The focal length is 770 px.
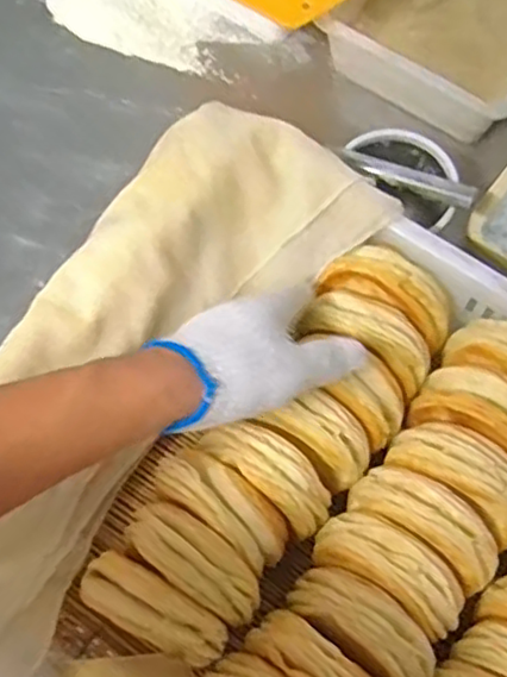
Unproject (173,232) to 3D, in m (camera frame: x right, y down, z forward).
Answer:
(-0.058, -0.076, 0.570)

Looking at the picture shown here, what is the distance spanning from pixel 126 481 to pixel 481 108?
0.46m

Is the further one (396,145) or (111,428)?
(396,145)

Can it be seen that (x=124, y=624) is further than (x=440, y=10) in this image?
No

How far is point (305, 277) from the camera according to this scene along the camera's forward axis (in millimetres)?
606

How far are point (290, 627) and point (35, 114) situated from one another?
543 mm

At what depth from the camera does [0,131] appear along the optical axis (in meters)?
0.76

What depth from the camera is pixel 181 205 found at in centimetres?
56.5

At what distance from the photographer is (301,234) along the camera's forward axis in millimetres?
596

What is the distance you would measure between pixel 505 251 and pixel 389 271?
0.15 m

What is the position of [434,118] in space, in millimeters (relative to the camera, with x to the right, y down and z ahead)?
(174, -209, 749)

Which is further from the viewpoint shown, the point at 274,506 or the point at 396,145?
the point at 396,145

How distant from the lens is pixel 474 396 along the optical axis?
533mm

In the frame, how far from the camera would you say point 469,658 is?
485 millimetres

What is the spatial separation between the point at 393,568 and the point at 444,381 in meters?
0.15

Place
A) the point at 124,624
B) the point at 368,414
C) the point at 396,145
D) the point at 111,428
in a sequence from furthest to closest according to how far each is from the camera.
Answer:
1. the point at 396,145
2. the point at 368,414
3. the point at 124,624
4. the point at 111,428

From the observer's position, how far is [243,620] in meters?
0.51

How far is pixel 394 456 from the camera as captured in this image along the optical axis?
0.54m

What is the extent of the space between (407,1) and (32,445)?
61.6 centimetres

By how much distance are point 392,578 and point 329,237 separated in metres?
0.26

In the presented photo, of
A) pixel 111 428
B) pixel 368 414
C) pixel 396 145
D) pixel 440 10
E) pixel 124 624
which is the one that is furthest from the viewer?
pixel 440 10

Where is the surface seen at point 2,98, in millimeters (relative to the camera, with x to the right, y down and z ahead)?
(-242, -230, 775)

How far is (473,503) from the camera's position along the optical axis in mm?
506
